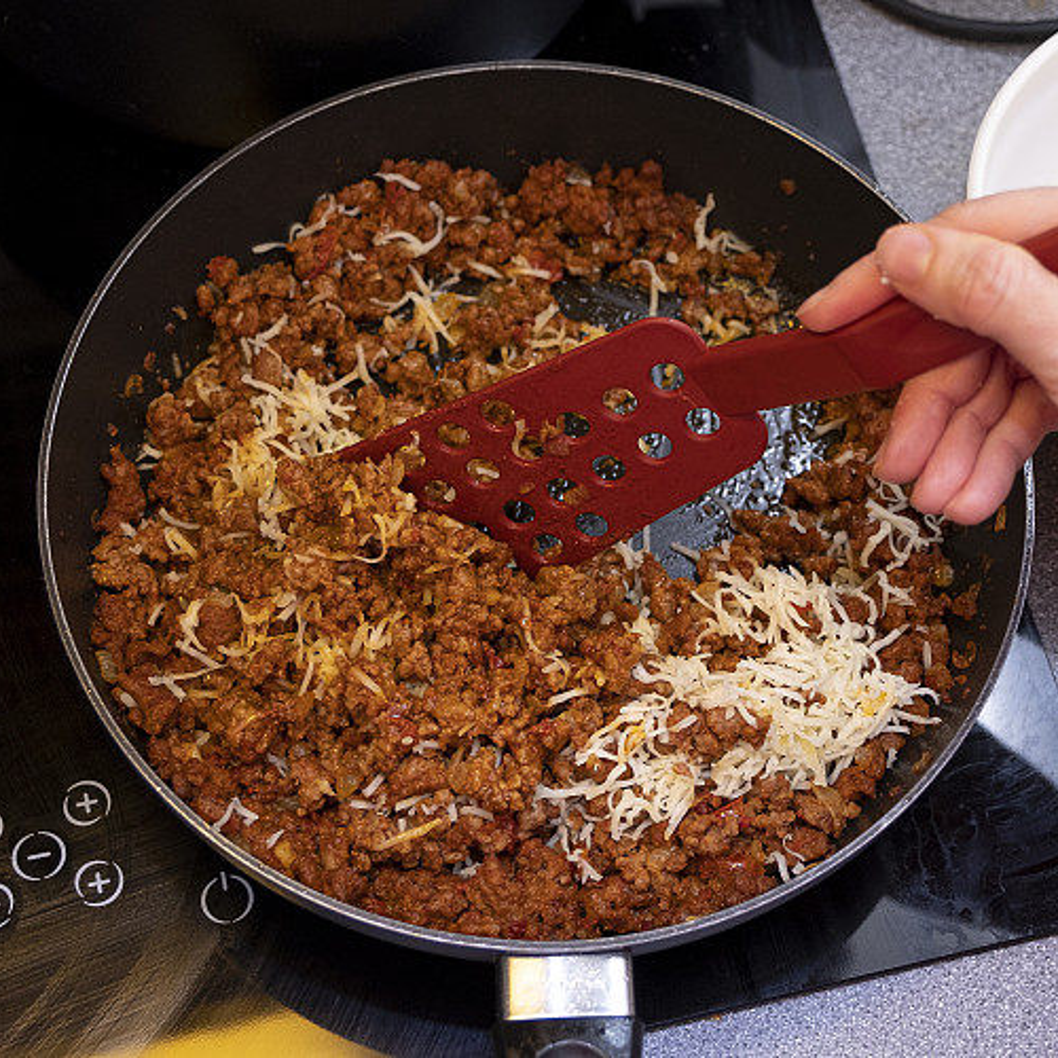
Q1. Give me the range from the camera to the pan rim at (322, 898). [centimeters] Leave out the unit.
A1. 49.8

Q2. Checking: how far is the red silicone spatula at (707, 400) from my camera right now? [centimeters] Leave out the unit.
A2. 54.9

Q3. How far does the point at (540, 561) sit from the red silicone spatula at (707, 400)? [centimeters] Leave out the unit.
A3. 9.1

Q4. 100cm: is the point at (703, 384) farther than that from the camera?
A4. no

